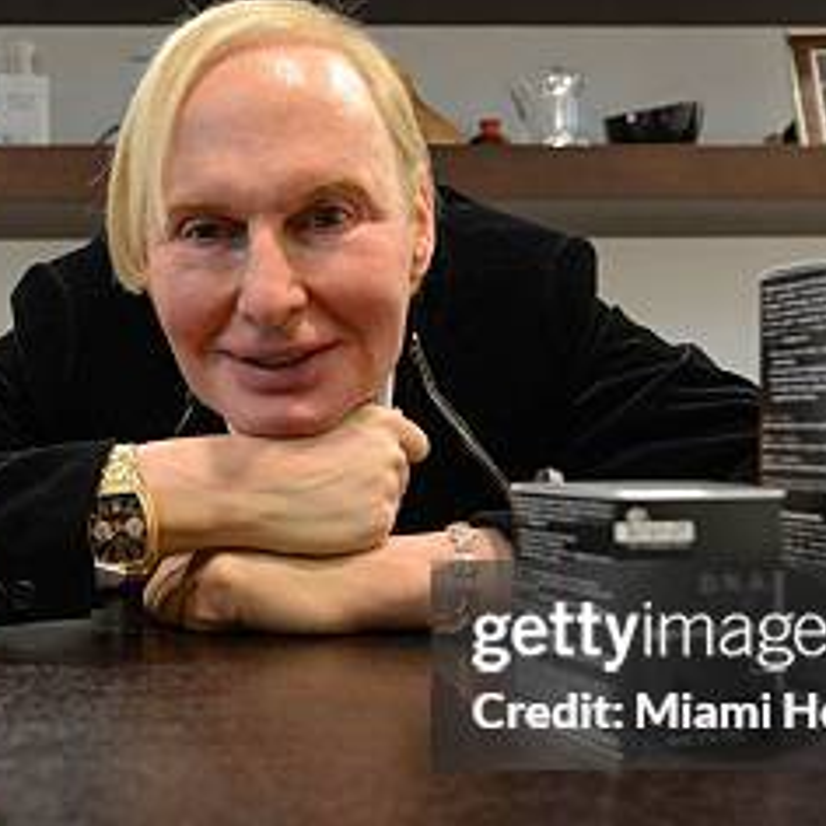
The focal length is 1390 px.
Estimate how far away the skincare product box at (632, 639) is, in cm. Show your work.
Opposite edges: (644, 480), (646, 760)
Real span ≈ 13.4 cm
Apparent span = sqrt((646 - 644)^2 + (760 - 480)^2) = 280 px
Depth = focal length * real span / apparent span = 1390 * 13.4 / 280 = 66.5 cm
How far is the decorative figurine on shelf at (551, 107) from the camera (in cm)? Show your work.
Opposite edges: (553, 66), (552, 148)
Real span ≈ 15.4 cm
Apparent span = sqrt((553 - 552)^2 + (148 - 66)^2) = 82 px
Depth = focal length * real span / apparent span = 1390 * 15.4 / 82 = 261.0 cm
